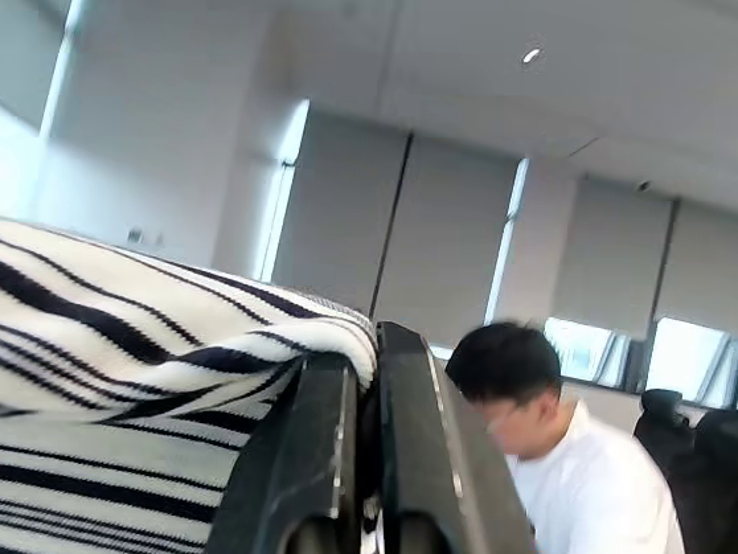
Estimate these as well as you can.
Query: Work out which of the striped T-shirt located at (114, 406) and the white shirt located at (575, 499) is closer to the camera.
Result: striped T-shirt
Query: Work out which of the point at (656, 497) and the point at (184, 384) is closer to the camera.
Result: point at (184, 384)
Query: Work out which of the point at (312, 382) and the point at (487, 395) is closer to the camera.
Result: point at (312, 382)
Query: Work out which of the point at (177, 483) and the point at (431, 393) is closer to the camera.
Result: point at (431, 393)
Query: Compute the depth of the point at (65, 294) in camera coordinates. I need it in cm. Number only.
Result: 7.9
Query: Give me the direct distance from the striped T-shirt located at (114, 406) to the white shirt located at (575, 499). I need it in cm. Number only.
Result: 83.6
